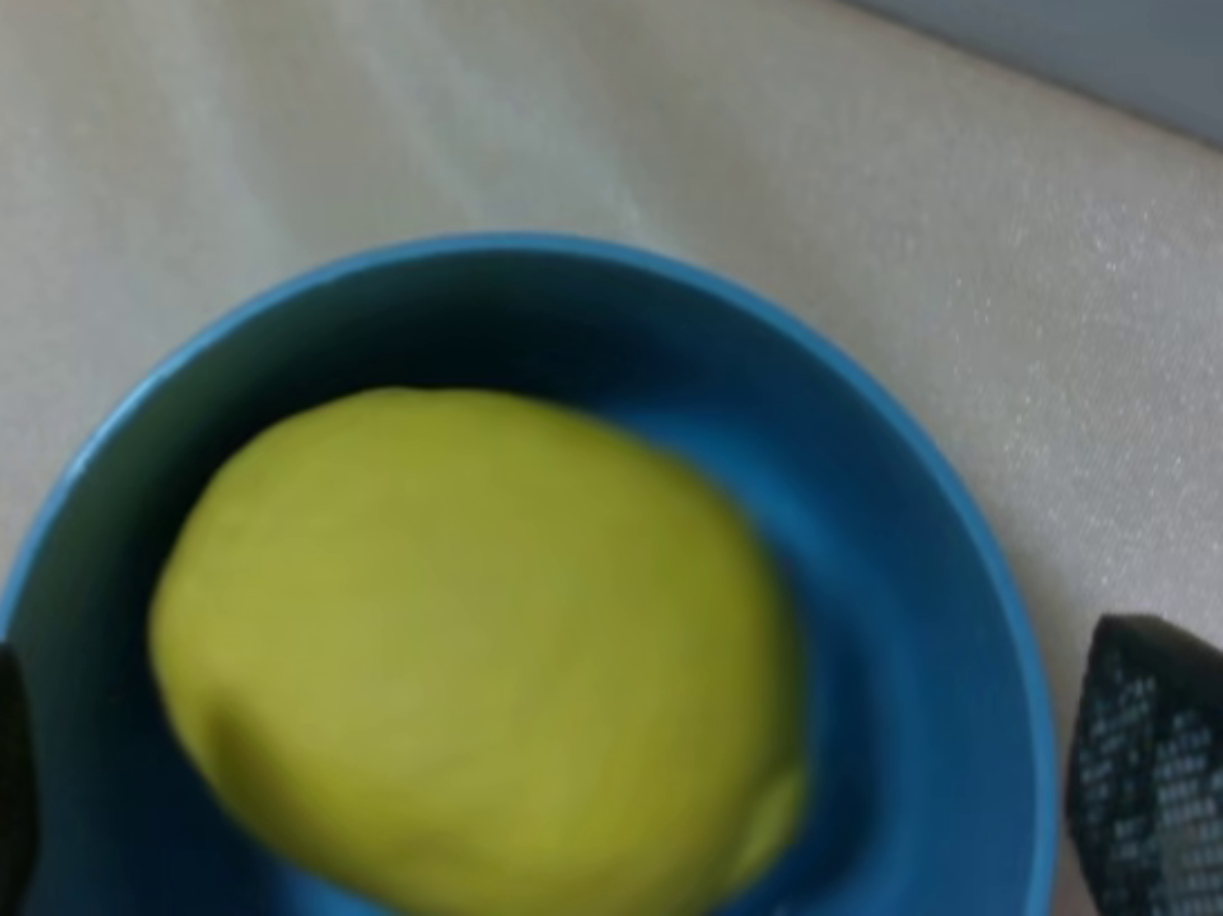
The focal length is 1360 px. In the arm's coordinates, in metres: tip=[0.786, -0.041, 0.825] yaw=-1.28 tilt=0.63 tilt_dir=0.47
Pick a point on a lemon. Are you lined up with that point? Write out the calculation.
Lemon: at (478, 648)
Going straight down, the gripper lands at: (549, 716)
Gap right in the image ≈ -0.007 m
Gap up in the image ≈ 0.006 m
Image right, in the arm's axes = (cos(yaw), sin(yaw)) = (cos(-1.28), sin(-1.28)) = (0.287, -0.958)
Image up, in the arm's axes = (-sin(yaw), cos(yaw)) = (0.958, 0.287)
Move = gap right × image right + gap up × image up = -0.007 × (0.287, -0.958) + 0.006 × (0.958, 0.287) = (0.004, 0.008) m
Target = tip + move = (0.786, -0.041) + (0.004, 0.008) = (0.790, -0.033) m
Length of the move = √(0.004² + 0.008²) = 0.009 m
Lined up (within 0.02 m)? 0.009 < 0.02, so yes
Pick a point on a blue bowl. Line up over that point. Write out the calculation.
Blue bowl: at (932, 731)
Going straight down, the gripper lands at: (549, 716)
Gap right in the image ≈ 0.041 m
Gap up in the image ≈ -0.002 m
Image right, in the arm's axes = (cos(yaw), sin(yaw)) = (cos(-1.28), sin(-1.28)) = (0.287, -0.958)
Image up, in the arm's axes = (-sin(yaw), cos(yaw)) = (0.958, 0.287)
Move = gap right × image right + gap up × image up = 0.041 × (0.287, -0.958) + (-0.002) × (0.958, 0.287) = (0.010, -0.040) m
Target = tip + move = (0.786, -0.041) + (0.010, -0.040) = (0.796, -0.081) m
Length of the move = √(0.010² + (-0.040)²) = 0.041 m
Lined up before moving (within 0.02 m)? 0.041 ≥ 0.02, so no
